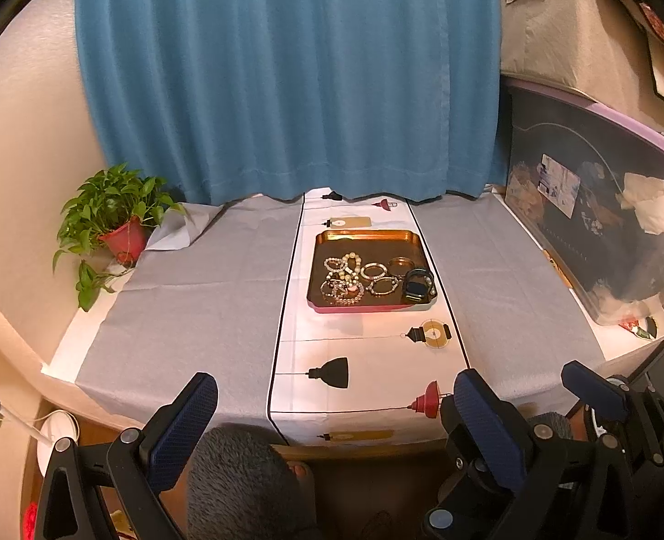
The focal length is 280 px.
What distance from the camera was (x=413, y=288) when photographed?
0.526 meters

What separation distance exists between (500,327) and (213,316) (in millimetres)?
567

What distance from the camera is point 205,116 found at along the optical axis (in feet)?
2.140

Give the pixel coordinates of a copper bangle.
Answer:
(400, 266)

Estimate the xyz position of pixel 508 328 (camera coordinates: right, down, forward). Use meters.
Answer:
(0.334, 0.105, 0.447)

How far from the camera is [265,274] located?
623mm

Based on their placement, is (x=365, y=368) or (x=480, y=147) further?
(x=480, y=147)

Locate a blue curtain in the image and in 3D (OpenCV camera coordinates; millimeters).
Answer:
(291,87), at (-112, -508, 654)

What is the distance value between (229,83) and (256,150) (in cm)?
23.3

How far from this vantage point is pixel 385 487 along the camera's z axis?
25.60 inches

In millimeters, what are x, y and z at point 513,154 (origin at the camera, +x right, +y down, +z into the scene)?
(571, -378, 703)

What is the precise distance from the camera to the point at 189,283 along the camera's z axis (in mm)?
623

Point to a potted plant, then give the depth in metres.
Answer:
(113, 221), 0.616 metres

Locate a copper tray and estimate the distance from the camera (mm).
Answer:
(368, 236), 697 mm

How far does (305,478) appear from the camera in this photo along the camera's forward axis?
0.647 meters

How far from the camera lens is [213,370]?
0.438 meters

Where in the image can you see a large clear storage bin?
[611,210]

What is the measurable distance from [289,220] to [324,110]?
33.8cm

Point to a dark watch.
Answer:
(418, 286)

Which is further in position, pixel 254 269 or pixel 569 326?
pixel 254 269

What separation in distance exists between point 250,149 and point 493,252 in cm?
74.5

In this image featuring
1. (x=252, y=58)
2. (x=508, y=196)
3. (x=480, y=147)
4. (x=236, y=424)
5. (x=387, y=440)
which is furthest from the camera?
(x=508, y=196)

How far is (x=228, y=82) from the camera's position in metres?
0.637
